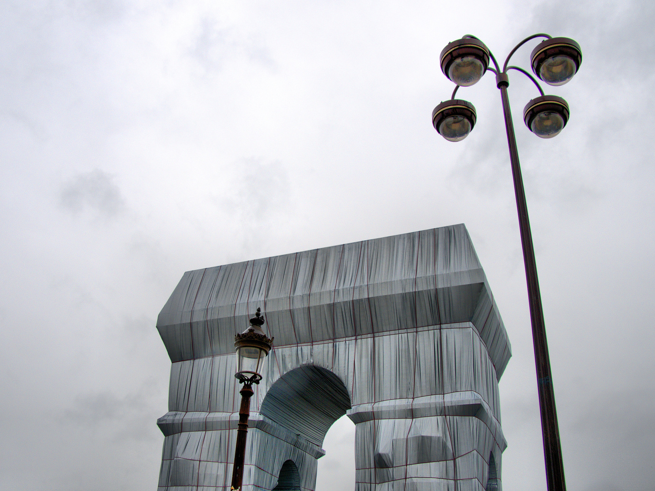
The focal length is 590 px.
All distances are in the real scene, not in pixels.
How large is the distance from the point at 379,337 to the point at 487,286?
10.6 ft

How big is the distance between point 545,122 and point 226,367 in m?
13.1

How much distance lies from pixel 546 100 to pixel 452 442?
9.84 metres

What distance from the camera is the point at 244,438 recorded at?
7.07m

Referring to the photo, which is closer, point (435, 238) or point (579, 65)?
point (579, 65)

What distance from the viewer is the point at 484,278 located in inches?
599

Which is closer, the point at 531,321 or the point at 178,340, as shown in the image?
the point at 531,321

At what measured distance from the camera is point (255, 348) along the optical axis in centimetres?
741

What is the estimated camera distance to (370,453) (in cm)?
1484

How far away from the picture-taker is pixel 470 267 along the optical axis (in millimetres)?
15461

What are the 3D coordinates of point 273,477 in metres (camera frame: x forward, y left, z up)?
(16.84, 1.56, -6.66)

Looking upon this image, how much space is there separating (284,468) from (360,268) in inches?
281

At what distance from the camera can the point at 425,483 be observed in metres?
13.8

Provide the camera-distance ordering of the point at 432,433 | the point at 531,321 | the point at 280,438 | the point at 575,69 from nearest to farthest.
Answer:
the point at 531,321 < the point at 575,69 < the point at 432,433 < the point at 280,438

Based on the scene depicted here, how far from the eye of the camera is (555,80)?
22.6 feet

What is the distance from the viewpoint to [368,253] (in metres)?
17.3

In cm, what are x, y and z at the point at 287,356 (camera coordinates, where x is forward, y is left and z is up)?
(1711, 116, -323)

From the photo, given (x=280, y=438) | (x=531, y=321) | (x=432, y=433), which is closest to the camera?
(x=531, y=321)

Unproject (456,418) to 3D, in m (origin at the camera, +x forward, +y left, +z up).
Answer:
(14.38, -3.18, -4.25)

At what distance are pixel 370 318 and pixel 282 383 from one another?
334 centimetres

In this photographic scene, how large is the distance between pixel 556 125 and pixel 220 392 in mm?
13221

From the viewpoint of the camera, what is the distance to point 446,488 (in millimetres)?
13625
